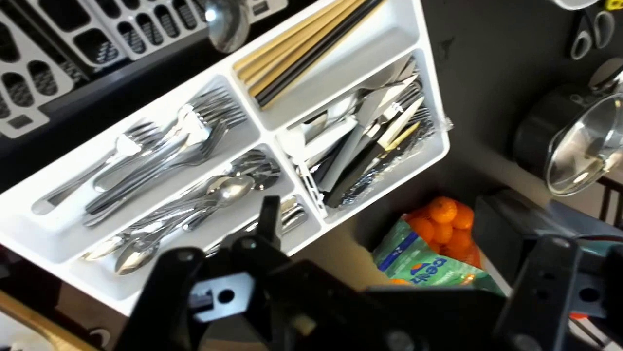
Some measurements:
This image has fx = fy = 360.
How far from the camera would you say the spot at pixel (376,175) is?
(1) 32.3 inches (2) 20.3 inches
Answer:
2
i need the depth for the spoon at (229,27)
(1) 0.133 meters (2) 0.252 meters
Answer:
2
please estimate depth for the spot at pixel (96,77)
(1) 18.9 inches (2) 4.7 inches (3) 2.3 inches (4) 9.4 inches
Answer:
4
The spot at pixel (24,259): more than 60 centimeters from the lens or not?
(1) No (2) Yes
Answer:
1
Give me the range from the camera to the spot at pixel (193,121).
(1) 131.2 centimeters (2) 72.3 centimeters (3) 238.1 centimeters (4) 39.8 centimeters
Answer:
4
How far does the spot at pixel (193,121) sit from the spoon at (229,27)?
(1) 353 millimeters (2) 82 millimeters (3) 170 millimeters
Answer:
3
